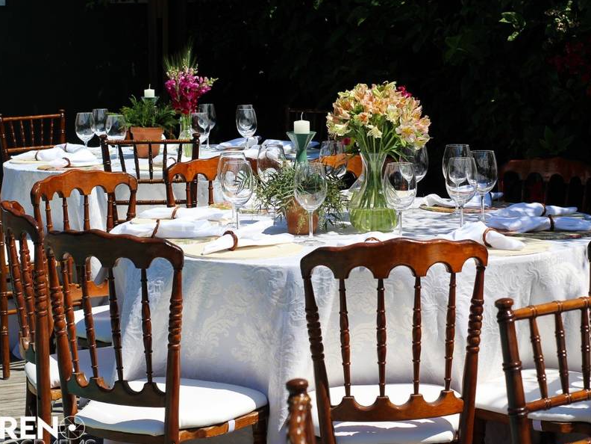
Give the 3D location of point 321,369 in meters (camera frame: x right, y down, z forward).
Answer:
(0.06, 0.36, 3.97)

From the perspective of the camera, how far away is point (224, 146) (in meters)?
9.53

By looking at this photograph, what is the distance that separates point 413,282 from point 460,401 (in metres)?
0.41

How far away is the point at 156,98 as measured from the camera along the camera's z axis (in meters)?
9.51

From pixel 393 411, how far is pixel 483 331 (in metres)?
0.64

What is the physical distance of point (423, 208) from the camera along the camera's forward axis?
241 inches

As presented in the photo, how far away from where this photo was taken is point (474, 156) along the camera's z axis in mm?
5391

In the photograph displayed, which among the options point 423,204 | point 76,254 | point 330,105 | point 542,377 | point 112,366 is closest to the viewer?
point 542,377

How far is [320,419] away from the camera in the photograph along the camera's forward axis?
4.00 metres

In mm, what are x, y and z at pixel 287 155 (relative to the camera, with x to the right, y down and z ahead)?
(-44, -375, 9055)

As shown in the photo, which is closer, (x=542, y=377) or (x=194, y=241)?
(x=542, y=377)

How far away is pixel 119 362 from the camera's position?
4.07m

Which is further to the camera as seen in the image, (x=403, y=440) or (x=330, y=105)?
(x=330, y=105)

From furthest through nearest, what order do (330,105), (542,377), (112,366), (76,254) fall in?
(330,105)
(112,366)
(76,254)
(542,377)

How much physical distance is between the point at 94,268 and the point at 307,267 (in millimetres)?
4096

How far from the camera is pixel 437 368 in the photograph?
14.5 feet

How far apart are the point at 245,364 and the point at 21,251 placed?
70 centimetres

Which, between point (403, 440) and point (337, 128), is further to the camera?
point (337, 128)

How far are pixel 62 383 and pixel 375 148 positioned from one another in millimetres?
1366

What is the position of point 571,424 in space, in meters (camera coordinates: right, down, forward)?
(0.72, 0.53, 4.20)

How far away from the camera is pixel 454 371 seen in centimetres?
438

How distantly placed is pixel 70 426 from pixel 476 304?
114cm

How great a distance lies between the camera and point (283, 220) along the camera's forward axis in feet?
18.1
